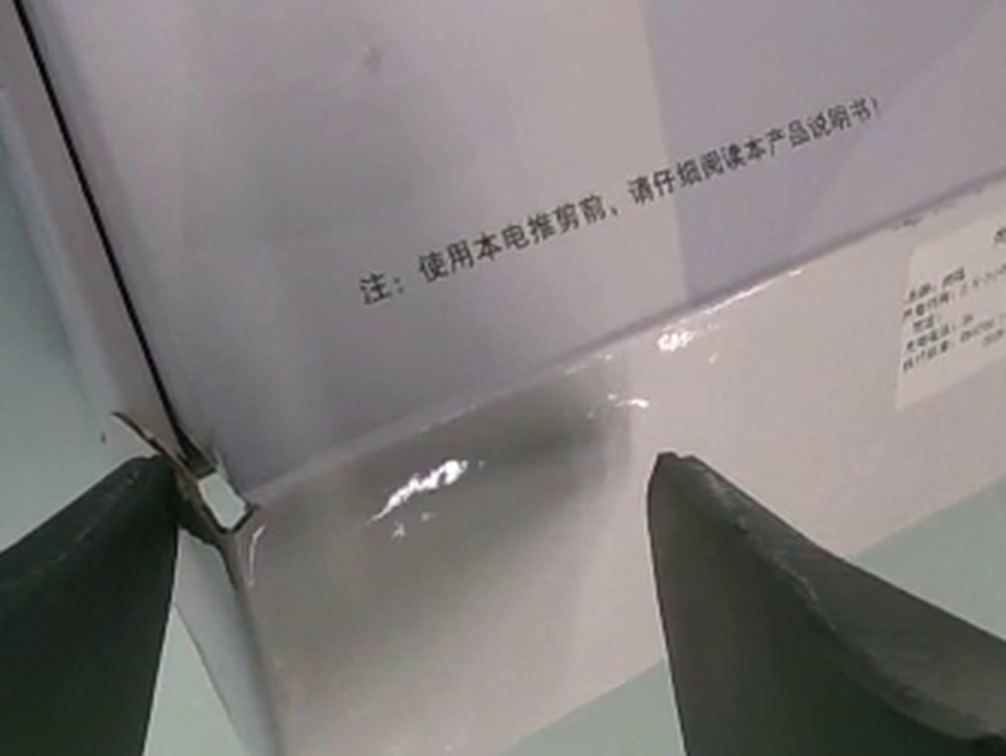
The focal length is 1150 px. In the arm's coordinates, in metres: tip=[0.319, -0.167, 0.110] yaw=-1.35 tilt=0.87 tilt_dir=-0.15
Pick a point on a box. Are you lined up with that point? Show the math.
Box: pixel (661, 46)
Going straight down, the gripper lands at: (411, 471)
Gap right in the picture ≈ 0.031 m
Gap up in the picture ≈ 0.055 m
Picture right, in the arm's axes = (cos(yaw), sin(yaw)) = (cos(-1.35), sin(-1.35)) = (0.219, -0.976)
Picture up, in the arm's axes = (-sin(yaw), cos(yaw)) = (0.976, 0.219)
Move = gap right × picture right + gap up × picture up = 0.031 × (0.219, -0.976) + 0.055 × (0.976, 0.219) = (0.060, -0.018) m
Goal = tip + move = (0.319, -0.167) + (0.060, -0.018) = (0.379, -0.185) m
Length of the move = √(0.060² + (-0.018)²) = 0.063 m
Lined up (within 0.02 m)? 0.063 ≥ 0.02, so no
